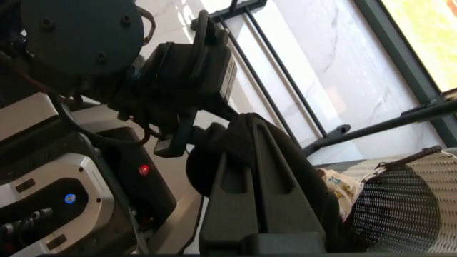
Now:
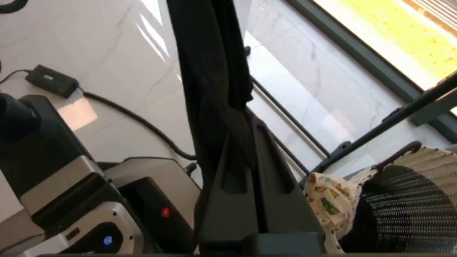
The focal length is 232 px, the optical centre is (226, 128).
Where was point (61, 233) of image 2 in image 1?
[10, 183]
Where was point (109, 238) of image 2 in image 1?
[72, 196]
